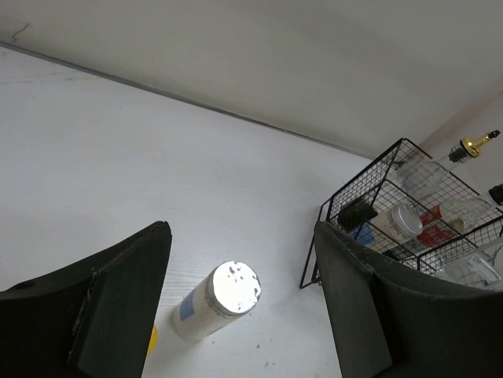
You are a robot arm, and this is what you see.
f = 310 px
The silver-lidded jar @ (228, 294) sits 31.5 cm from the camera.
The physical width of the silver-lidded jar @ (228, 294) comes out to 5.3 cm.
